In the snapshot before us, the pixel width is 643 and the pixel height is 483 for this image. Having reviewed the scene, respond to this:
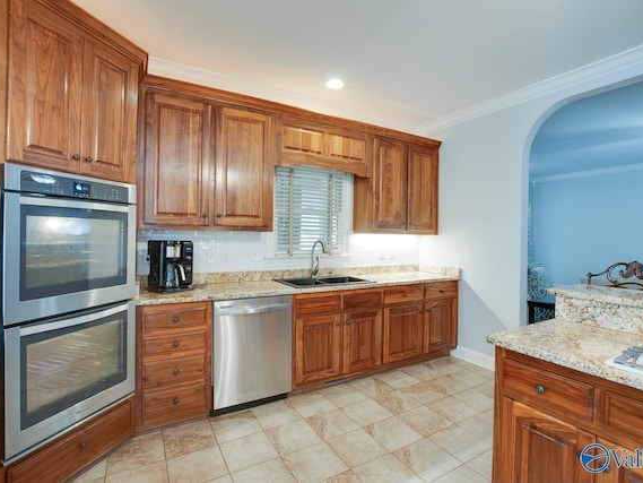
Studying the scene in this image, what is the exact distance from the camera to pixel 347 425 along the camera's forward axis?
2451 mm

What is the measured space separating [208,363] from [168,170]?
4.75 ft

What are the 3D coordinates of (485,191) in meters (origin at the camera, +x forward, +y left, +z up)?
(3.57, -1.73, 0.52)

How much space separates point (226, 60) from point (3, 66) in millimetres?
1508

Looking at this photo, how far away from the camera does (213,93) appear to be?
2692mm

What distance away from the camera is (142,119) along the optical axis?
249 centimetres

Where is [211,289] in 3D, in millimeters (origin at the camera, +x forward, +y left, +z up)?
(2735, 865, -376)

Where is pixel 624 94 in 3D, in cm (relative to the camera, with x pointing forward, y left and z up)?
(321, -290, 141)

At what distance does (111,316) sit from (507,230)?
3400 millimetres

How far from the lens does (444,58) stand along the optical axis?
2.61 m

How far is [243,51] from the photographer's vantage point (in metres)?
2.60

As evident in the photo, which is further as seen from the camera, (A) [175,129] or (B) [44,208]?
(A) [175,129]

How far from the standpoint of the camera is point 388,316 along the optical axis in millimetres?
3310

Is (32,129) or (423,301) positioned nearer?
(32,129)

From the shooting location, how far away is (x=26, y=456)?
1.67 meters

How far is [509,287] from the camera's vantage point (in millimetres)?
3334

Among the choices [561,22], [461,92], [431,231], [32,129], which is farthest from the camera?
[431,231]

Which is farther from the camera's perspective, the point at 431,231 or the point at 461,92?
the point at 431,231

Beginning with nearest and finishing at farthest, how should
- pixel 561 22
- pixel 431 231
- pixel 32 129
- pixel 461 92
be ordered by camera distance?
pixel 32 129
pixel 561 22
pixel 461 92
pixel 431 231

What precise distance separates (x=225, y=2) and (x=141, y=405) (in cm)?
259

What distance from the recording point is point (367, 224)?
12.0 feet

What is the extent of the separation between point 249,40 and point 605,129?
451 cm

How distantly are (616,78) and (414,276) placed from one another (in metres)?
2.39
